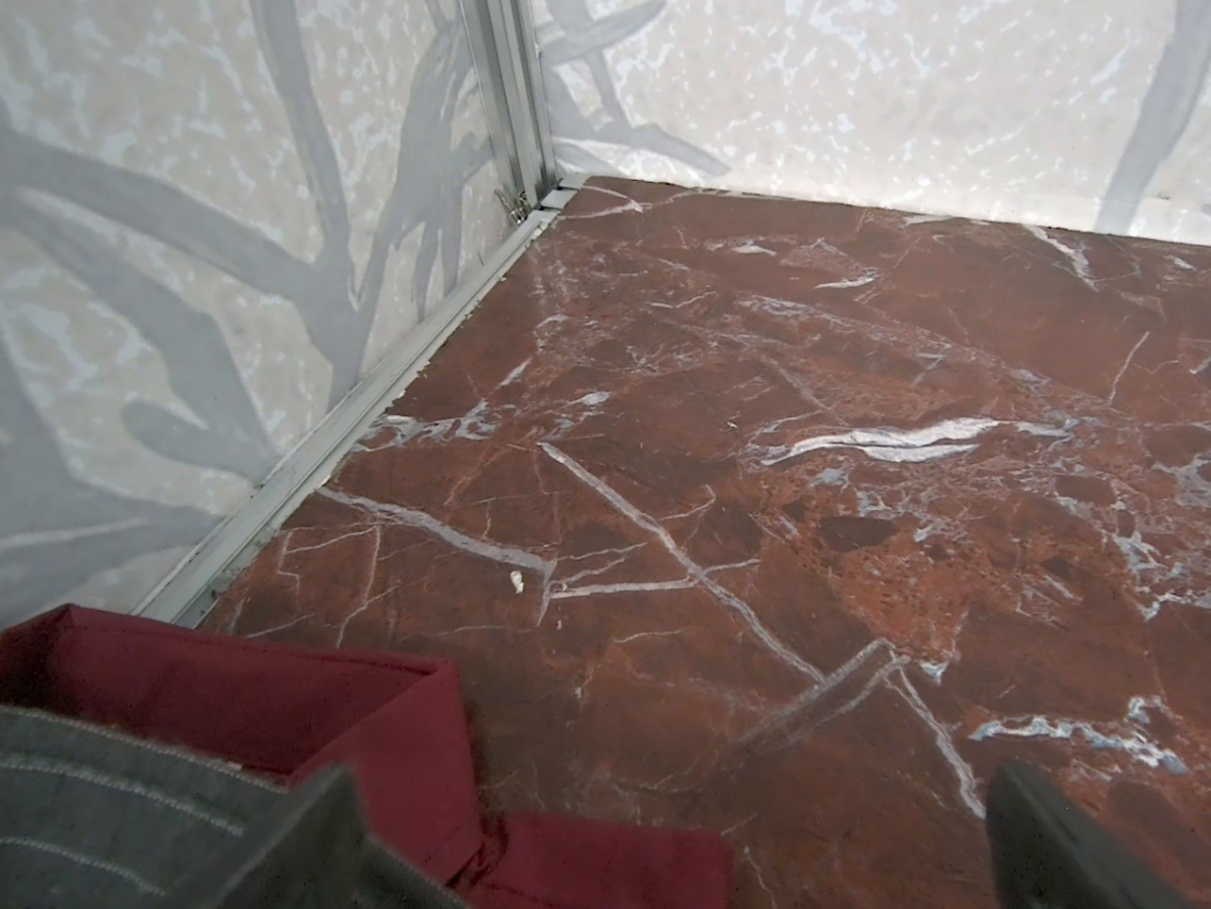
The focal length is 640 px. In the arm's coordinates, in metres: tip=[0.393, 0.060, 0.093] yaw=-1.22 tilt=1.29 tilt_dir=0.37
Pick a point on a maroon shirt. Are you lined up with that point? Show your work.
Maroon shirt: at (242, 699)
Where the gripper would land, going straight down: (680, 903)
Offset right in the image ≈ -0.115 m
Offset up in the image ≈ 0.046 m
Image right, in the arm's axes = (cos(yaw), sin(yaw)) = (cos(-1.22), sin(-1.22)) = (0.344, -0.939)
Image up, in the arm's axes = (-sin(yaw), cos(yaw)) = (0.939, 0.344)
Move = offset right * image right + offset up * image up = -0.115 * (0.344, -0.939) + 0.046 * (0.939, 0.344) = (0.004, 0.124) m
Goal = tip + move = (0.393, 0.060) + (0.004, 0.124) = (0.397, 0.184) m
Distance to move = sqrt(0.004^2 + 0.124^2) = 0.124 m
Lined up (within 0.02 m)? 0.124 >= 0.02, so no
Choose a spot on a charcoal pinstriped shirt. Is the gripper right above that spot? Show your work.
Charcoal pinstriped shirt: at (19, 817)
Where the gripper would land, going straight down: (680, 903)
Offset right in the image ≈ -0.110 m
Offset up in the image ≈ 0.005 m
Image right, in the arm's axes = (cos(yaw), sin(yaw)) = (cos(-1.22), sin(-1.22)) = (0.344, -0.939)
Image up, in the arm's axes = (-sin(yaw), cos(yaw)) = (0.939, 0.344)
Move = offset right * image right + offset up * image up = -0.110 * (0.344, -0.939) + 0.005 * (0.939, 0.344) = (-0.033, 0.105) m
Goal = tip + move = (0.393, 0.060) + (-0.033, 0.105) = (0.360, 0.165) m
Distance to move = sqrt((-0.033)^2 + 0.105^2) = 0.110 m
Lined up (within 0.02 m)? 0.110 >= 0.02, so no
